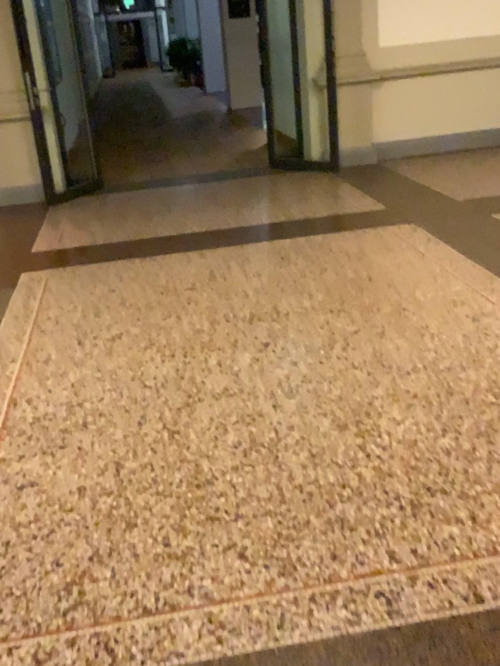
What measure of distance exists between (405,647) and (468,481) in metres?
0.74

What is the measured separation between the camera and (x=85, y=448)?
2.94m

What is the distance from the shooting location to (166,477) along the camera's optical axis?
8.87 ft

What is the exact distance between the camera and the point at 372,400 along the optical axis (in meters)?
3.12

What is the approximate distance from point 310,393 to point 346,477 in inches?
25.6

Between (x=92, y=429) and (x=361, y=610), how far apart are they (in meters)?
1.40

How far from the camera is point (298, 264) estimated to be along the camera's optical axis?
15.8 ft

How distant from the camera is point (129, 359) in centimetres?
368

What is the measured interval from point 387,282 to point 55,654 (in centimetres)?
293

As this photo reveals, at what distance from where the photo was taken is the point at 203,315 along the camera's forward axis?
4.13 m

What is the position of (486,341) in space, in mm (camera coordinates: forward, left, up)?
(3557, -1056, -37)

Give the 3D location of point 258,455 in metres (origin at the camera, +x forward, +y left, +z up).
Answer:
(2.78, -0.03, -0.43)

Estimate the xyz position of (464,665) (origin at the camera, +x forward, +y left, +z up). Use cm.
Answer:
(186, -49, -76)

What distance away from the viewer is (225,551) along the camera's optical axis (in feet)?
7.58

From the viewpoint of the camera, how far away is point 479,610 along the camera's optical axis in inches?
79.3

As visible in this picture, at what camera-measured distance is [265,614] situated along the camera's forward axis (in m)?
2.06
